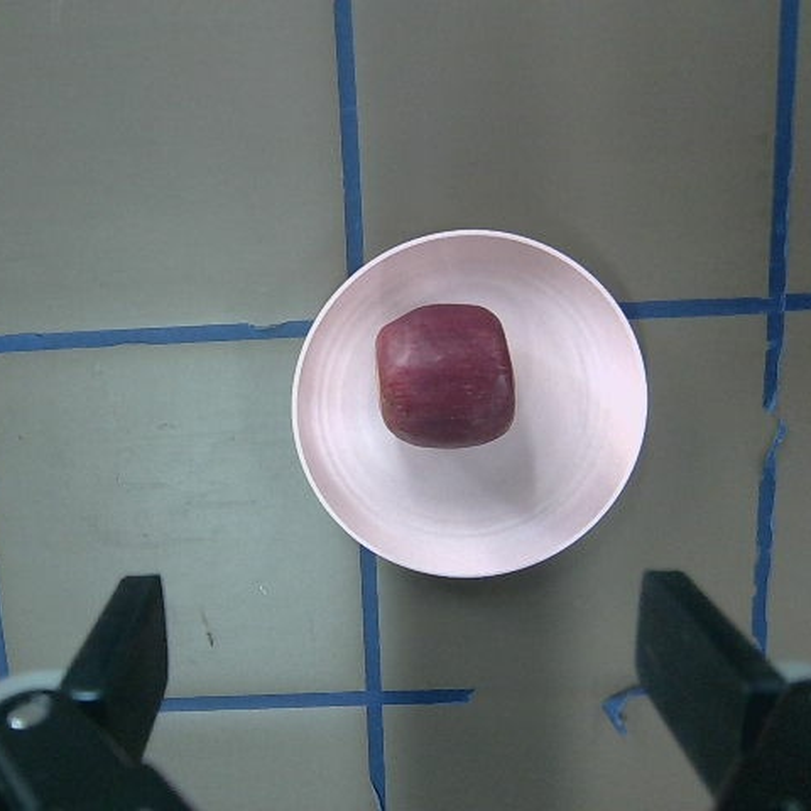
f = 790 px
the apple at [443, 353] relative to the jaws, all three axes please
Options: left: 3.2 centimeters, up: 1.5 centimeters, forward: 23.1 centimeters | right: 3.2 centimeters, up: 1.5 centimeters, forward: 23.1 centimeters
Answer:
right: 3.2 centimeters, up: 1.5 centimeters, forward: 23.1 centimeters
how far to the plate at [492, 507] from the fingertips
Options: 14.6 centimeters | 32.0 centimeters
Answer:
32.0 centimeters
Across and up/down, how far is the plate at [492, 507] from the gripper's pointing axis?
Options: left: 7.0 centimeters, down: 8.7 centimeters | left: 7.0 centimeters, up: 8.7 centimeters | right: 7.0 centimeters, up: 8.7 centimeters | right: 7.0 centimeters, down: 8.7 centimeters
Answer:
right: 7.0 centimeters, down: 8.7 centimeters
